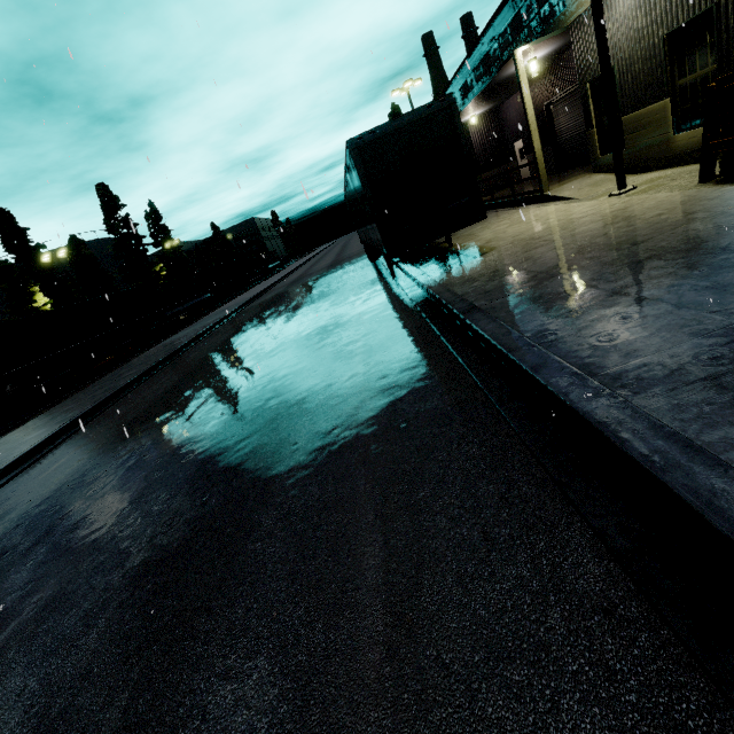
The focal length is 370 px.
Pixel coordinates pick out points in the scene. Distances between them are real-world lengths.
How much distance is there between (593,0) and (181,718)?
1484cm

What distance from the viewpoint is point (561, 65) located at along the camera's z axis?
17.0 meters

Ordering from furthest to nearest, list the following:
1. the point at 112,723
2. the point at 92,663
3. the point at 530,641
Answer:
the point at 92,663
the point at 112,723
the point at 530,641

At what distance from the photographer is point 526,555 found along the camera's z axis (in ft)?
7.38

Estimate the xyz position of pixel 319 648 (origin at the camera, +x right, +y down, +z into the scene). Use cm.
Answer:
(-29, 172, 224)

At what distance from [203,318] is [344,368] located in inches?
1170

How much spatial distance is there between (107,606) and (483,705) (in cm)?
342

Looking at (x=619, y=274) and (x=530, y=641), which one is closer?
(x=530, y=641)

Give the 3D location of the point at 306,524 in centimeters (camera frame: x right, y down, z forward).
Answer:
(-54, 141, 329)

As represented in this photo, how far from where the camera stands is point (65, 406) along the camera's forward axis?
15172 mm

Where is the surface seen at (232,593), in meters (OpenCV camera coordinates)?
(-1.07, 1.79, 2.91)

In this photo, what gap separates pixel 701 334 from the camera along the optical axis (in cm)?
307

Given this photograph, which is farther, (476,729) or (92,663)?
(92,663)

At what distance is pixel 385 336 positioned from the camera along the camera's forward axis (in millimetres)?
7395

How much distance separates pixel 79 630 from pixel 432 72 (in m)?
90.8

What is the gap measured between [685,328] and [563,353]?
966 millimetres

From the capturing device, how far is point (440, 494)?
9.76 feet

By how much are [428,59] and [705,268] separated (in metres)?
87.9

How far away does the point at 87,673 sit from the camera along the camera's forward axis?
2.76 meters

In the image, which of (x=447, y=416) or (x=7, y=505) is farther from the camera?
(x=7, y=505)

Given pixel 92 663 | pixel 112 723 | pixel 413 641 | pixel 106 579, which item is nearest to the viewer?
pixel 413 641

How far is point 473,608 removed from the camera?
2098 mm

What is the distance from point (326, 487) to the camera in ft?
12.0
